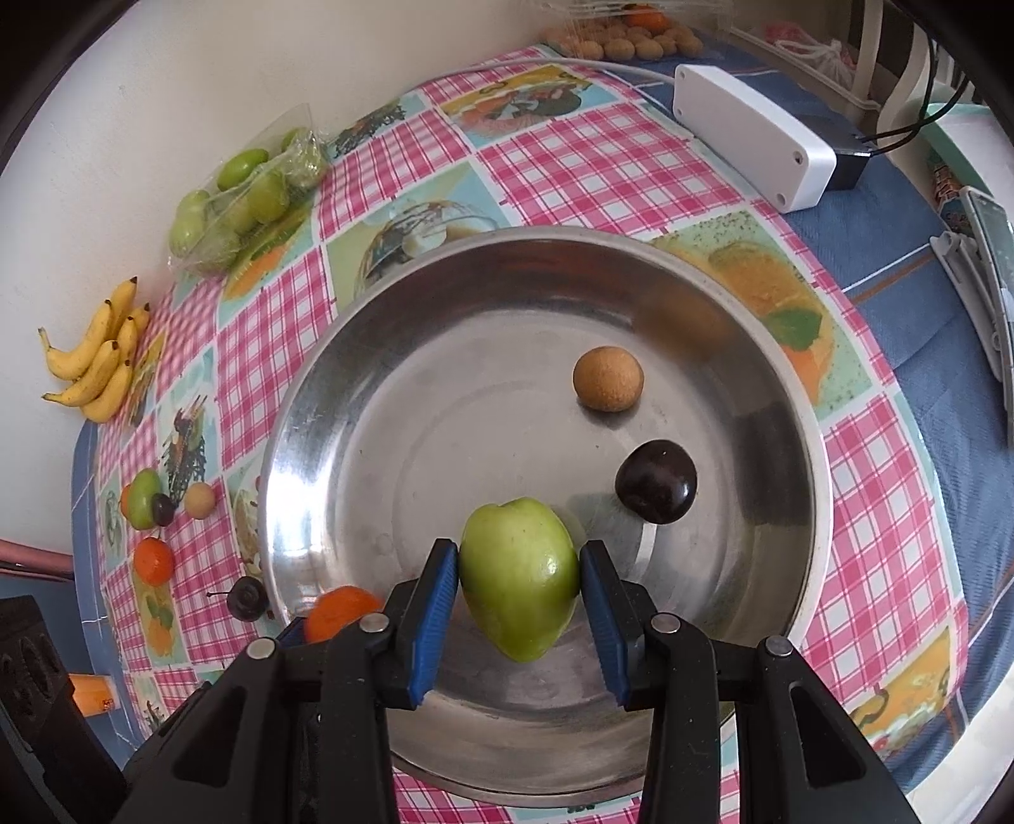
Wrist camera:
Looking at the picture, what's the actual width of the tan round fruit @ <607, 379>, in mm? about 28 mm
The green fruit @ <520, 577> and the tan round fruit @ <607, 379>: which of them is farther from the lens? the tan round fruit
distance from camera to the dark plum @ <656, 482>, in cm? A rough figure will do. about 13 cm
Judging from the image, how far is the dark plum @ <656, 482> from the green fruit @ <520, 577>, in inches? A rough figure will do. about 2 in
